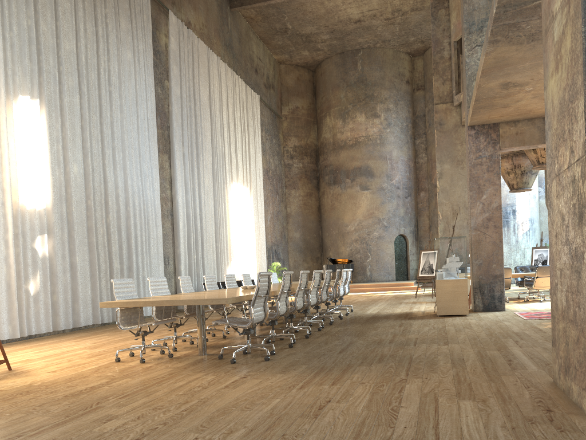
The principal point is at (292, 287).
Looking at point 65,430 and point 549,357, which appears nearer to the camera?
point 65,430

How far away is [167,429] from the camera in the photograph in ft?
10.9

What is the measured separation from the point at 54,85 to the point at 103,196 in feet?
7.85

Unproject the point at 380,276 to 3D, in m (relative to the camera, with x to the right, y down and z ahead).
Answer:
(4.27, -0.57, 24.42)

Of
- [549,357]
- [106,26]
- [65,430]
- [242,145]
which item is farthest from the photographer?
[242,145]

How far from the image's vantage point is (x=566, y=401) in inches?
140

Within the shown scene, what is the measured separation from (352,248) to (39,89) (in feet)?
56.1

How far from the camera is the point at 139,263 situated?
40.9ft

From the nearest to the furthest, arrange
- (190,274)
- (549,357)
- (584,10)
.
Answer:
(584,10) → (549,357) → (190,274)

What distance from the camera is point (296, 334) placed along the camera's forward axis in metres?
8.07

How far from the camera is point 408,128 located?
2494 centimetres

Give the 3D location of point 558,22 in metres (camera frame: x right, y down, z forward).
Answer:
(1.88, -1.88, 3.56)

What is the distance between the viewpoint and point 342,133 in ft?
81.0

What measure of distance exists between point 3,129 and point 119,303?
5086 millimetres

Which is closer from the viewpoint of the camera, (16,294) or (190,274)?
(16,294)

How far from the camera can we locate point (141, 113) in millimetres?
12838

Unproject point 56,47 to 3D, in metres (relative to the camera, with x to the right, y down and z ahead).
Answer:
(-4.74, -4.81, 10.07)

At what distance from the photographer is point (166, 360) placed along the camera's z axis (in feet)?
20.3

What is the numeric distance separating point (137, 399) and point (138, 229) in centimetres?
902

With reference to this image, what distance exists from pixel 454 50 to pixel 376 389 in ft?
52.5

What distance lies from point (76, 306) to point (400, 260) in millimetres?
17631

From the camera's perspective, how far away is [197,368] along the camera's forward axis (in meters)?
5.53

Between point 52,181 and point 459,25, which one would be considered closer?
point 52,181
